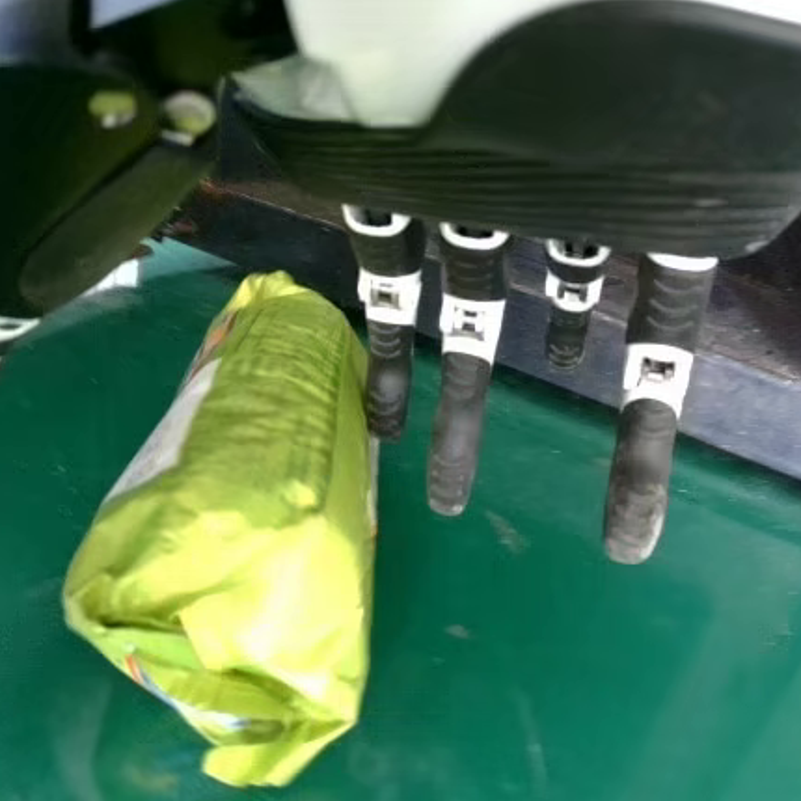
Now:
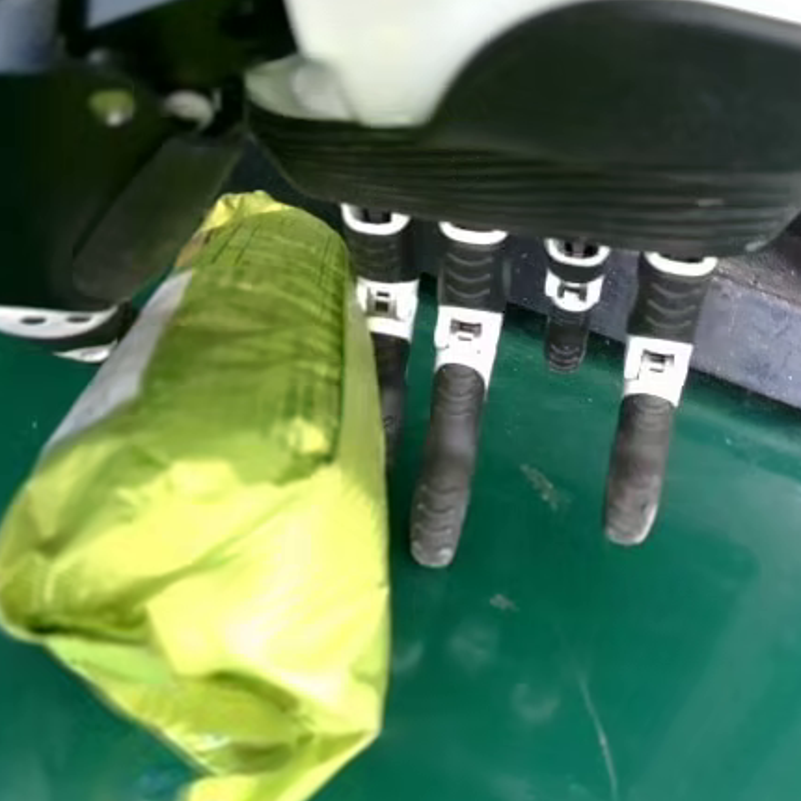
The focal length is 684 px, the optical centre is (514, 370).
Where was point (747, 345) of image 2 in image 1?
[703, 402]
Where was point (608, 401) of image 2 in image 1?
[574, 453]
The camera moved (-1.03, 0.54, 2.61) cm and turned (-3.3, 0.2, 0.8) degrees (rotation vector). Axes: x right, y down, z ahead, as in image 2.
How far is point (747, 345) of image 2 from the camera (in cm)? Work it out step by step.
Match in image 1: (703, 402)
Lens distortion: too large to triangulate
Depth by eye ≈ 24.1 cm
